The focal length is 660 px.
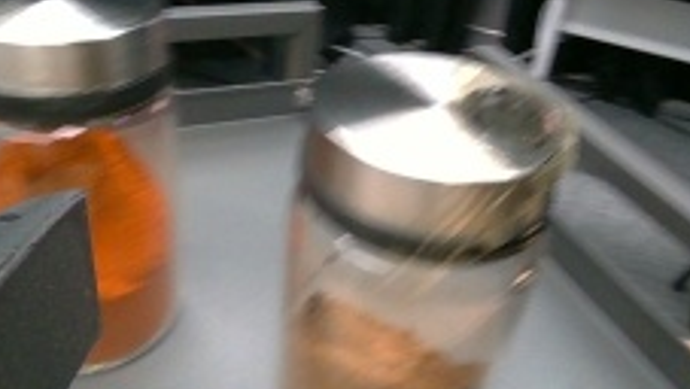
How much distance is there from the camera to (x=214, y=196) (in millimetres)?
417

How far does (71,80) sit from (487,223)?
0.478 ft

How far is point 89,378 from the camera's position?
296mm

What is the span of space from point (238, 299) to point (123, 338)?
70mm

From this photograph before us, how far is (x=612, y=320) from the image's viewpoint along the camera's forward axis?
1.228 feet

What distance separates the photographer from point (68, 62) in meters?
0.218

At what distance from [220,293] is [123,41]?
0.535 feet

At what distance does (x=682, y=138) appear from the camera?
2.093 m

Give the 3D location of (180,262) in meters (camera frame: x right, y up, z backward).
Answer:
(-0.091, -0.038, -0.365)

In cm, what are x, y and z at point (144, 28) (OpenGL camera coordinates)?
(-7.2, 6.0, -23.4)

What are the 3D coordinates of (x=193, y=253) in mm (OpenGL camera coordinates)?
(-86, -33, -372)

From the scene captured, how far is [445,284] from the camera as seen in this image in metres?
0.197

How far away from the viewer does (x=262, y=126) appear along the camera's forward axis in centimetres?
49.4

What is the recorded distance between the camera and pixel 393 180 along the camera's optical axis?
0.181 metres

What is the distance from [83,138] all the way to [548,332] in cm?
26.0

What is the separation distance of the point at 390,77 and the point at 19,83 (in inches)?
4.91

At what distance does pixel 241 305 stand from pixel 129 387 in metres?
0.072

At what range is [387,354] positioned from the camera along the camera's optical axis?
21.4 centimetres
